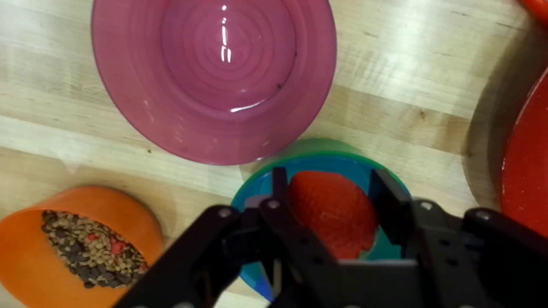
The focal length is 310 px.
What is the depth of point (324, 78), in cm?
16.3
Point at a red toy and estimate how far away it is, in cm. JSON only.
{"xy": [331, 209], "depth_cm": 13.6}
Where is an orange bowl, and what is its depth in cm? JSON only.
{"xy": [99, 201], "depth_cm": 22.5}
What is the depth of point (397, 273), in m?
0.09
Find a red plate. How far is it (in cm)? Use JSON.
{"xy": [528, 180], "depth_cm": 21.2}
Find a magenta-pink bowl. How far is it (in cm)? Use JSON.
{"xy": [214, 128], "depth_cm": 20.1}
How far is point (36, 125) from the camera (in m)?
0.23
